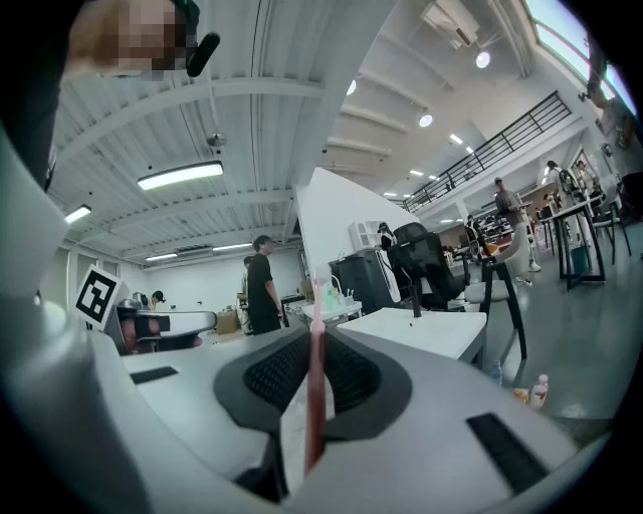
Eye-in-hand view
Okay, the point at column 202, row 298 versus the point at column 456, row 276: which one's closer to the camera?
point at column 456, row 276
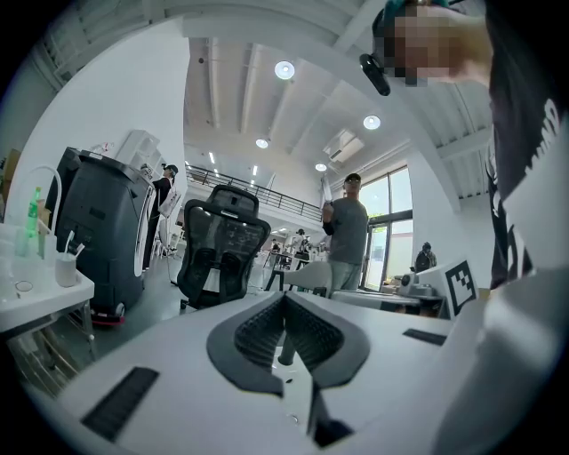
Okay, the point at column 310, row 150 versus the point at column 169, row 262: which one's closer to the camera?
point at column 169, row 262
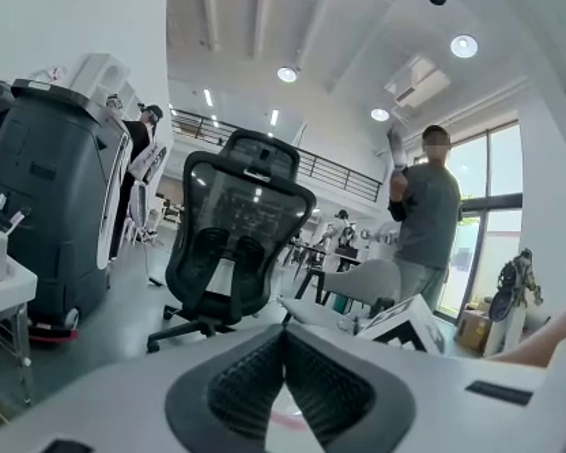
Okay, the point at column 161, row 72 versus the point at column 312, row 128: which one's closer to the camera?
point at column 161, row 72
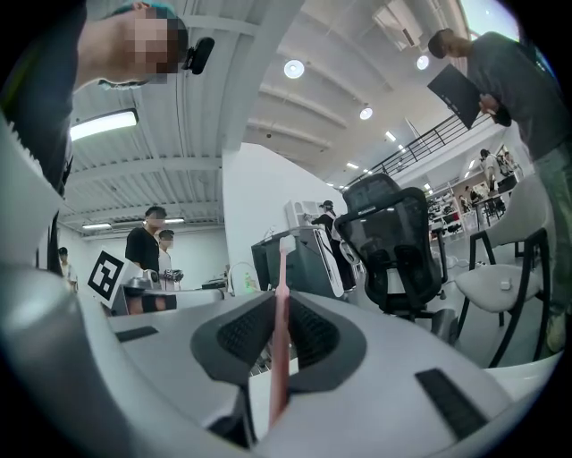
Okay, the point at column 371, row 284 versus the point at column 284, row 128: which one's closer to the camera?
point at column 371, row 284
